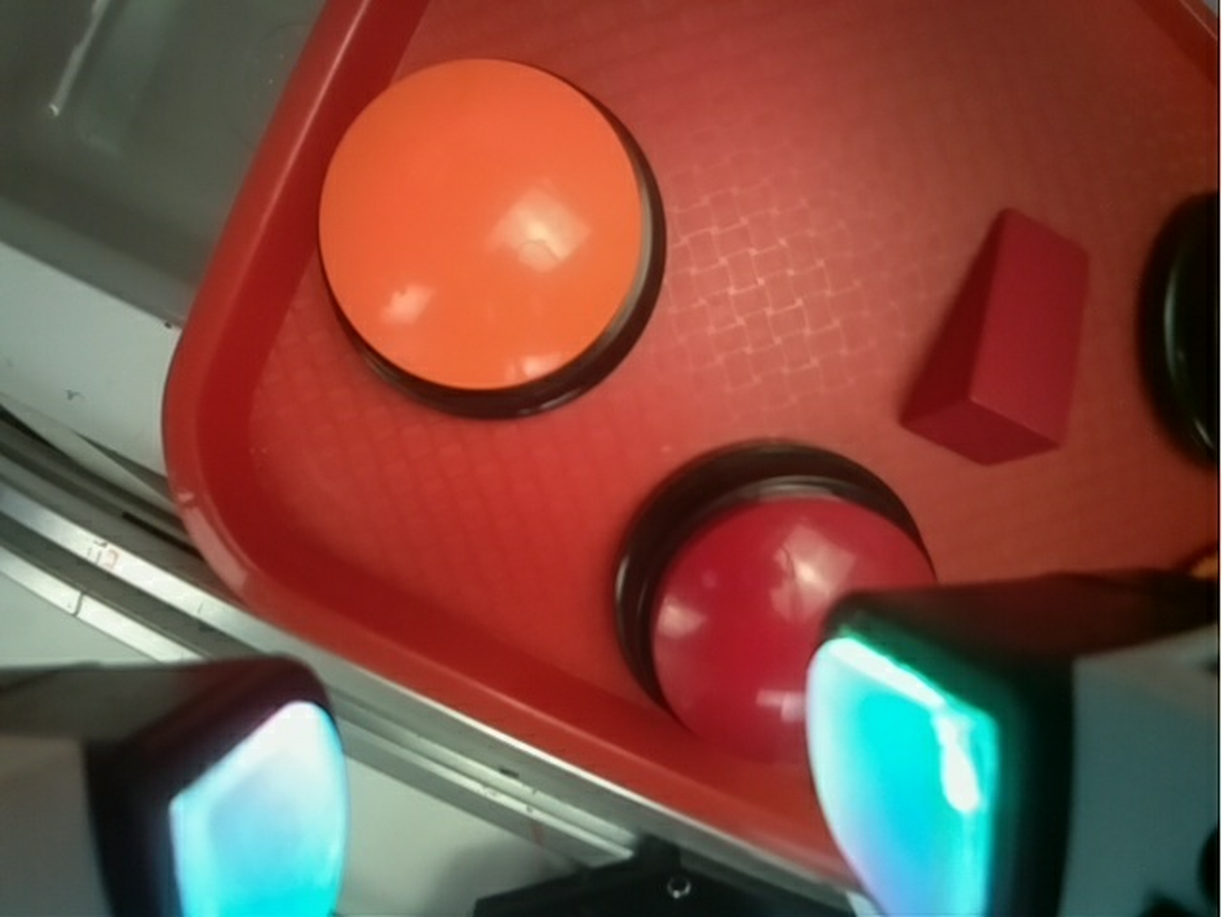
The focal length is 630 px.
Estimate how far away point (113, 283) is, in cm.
17.2
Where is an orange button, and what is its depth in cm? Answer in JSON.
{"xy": [489, 220], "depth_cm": 13.2}
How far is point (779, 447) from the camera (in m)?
0.162
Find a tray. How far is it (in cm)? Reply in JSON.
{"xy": [837, 148], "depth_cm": 16.2}
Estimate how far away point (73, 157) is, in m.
0.202
